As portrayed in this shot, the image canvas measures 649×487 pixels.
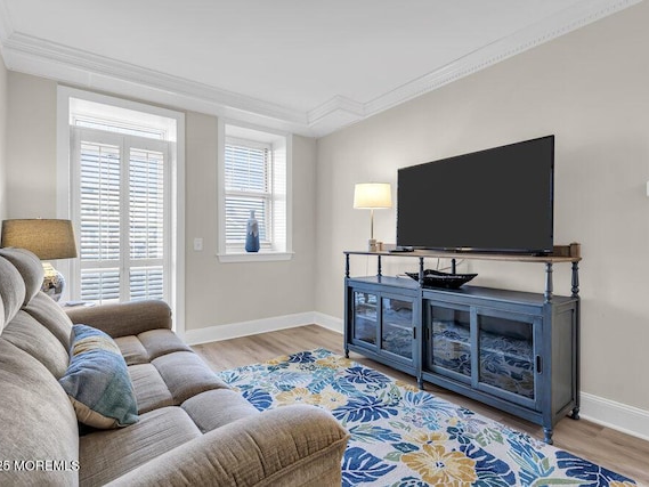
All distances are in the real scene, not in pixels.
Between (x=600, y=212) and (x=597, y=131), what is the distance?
1.64 ft

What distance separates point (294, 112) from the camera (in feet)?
13.1

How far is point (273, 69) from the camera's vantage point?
3.03 m

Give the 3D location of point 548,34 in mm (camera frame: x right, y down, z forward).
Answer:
(1493, -1393, 2336)

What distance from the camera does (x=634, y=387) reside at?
2.00m

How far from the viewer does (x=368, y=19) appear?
2.34 m

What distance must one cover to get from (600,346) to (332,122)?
10.4 ft

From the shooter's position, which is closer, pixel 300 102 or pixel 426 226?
pixel 426 226

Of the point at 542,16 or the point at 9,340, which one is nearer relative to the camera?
the point at 9,340

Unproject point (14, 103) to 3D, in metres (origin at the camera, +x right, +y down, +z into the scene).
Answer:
(-2.42, -1.10, 2.82)

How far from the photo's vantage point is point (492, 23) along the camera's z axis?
235cm

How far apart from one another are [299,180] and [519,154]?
2734mm

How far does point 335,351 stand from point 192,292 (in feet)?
5.25

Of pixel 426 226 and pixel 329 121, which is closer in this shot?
pixel 426 226

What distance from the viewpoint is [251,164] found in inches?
172

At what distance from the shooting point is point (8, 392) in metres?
0.78

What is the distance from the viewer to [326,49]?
272 cm

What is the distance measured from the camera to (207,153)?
377cm

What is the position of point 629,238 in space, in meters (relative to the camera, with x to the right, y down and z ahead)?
(1.77, -0.03, 2.02)

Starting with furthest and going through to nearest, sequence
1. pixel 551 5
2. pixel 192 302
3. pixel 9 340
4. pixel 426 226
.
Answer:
1. pixel 192 302
2. pixel 426 226
3. pixel 551 5
4. pixel 9 340

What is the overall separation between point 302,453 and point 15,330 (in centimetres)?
105

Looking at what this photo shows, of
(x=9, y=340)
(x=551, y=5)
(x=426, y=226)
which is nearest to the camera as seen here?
(x=9, y=340)

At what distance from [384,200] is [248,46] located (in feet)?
5.51
